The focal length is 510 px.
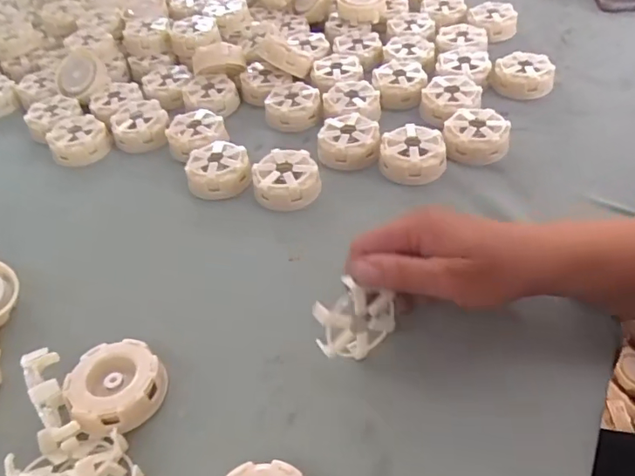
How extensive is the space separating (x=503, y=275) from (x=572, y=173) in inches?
8.22

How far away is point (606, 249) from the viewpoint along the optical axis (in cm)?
32.0

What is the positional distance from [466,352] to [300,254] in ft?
0.50

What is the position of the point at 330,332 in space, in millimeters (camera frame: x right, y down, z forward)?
(8, 62, 333)

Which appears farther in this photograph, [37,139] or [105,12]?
[105,12]

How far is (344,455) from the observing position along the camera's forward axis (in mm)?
313

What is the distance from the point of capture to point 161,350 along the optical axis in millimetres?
378

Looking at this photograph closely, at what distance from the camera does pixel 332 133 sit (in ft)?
1.62

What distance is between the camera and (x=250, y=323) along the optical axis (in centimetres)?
39.0

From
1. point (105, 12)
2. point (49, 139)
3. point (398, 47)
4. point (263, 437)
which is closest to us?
point (263, 437)

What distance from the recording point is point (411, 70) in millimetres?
553

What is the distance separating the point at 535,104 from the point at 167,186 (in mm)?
386

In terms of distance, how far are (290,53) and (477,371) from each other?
15.28 inches

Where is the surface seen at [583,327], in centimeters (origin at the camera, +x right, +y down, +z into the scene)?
(17.9, 6.0, 34.5)

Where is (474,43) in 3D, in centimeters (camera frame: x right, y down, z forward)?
(18.1, -22.5, 59.0)

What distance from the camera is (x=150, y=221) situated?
0.46m

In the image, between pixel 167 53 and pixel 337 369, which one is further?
pixel 167 53

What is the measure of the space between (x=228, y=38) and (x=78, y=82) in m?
0.19

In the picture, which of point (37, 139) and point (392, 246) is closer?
point (392, 246)

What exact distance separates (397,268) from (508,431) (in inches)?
4.74

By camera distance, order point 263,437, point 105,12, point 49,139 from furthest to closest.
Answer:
point 105,12, point 49,139, point 263,437

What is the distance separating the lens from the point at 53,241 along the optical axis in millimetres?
458

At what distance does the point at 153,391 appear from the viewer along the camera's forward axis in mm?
332
